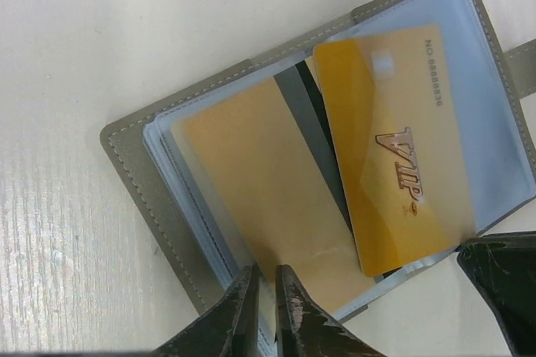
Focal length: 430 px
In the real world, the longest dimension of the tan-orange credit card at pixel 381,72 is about 3 in.
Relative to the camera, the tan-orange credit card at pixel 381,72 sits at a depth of 6 in.
